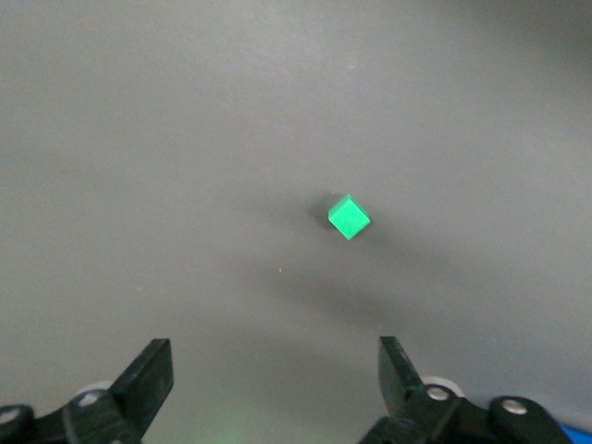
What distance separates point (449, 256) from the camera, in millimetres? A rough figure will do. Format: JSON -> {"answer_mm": 460}
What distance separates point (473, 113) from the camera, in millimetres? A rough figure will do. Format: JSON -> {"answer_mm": 406}
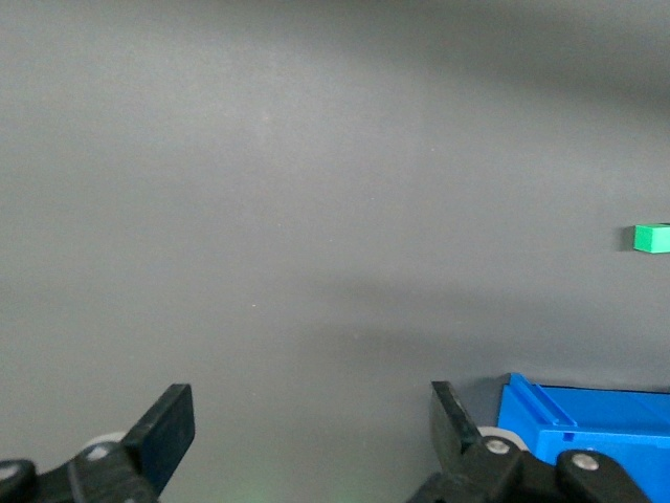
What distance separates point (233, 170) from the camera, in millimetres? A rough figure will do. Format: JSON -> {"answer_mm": 566}
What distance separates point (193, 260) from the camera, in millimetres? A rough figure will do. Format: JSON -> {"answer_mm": 593}
